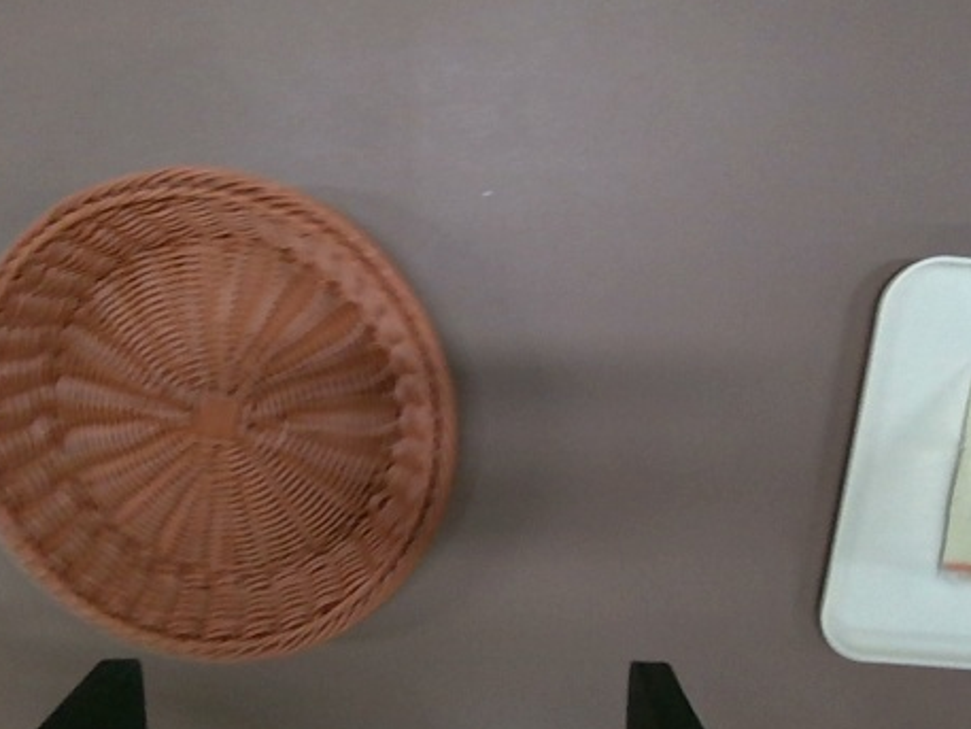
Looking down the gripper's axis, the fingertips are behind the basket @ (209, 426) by 364mm.
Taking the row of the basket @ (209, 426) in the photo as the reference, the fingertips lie below it.
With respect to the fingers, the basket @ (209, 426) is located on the left.
